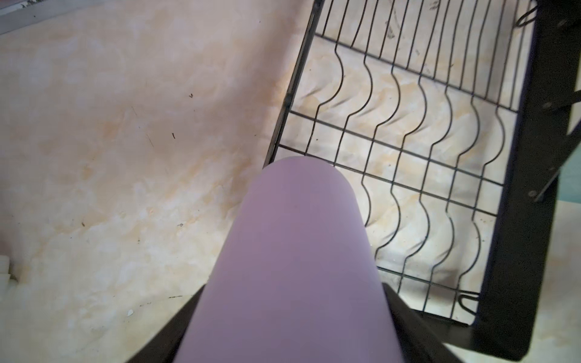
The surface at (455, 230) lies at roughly 26 cm from the camera.
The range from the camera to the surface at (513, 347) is 20 cm.
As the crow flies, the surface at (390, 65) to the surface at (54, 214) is 41 cm.
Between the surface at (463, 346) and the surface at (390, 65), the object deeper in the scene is the surface at (390, 65).
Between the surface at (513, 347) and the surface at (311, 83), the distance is 33 cm.
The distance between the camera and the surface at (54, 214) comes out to 22 cm.
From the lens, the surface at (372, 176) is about 24 cm away.
